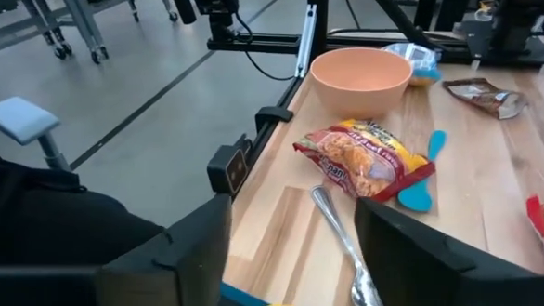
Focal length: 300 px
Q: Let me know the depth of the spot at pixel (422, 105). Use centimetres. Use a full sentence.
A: From where the picture was taken, the spot at pixel (422, 105) is about 50.0cm away.
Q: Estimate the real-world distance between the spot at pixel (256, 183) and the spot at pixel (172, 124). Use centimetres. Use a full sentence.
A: Measured point to point, the spot at pixel (256, 183) and the spot at pixel (172, 124) are 183.2cm apart.
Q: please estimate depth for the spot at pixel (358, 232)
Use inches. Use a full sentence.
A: The z-distance from the camera to the spot at pixel (358, 232) is 3.9in.
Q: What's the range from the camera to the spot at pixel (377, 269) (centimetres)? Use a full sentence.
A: The spot at pixel (377, 269) is at a depth of 8.8cm.
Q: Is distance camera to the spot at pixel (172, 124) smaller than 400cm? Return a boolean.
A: true
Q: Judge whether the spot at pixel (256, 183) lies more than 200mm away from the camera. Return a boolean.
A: true
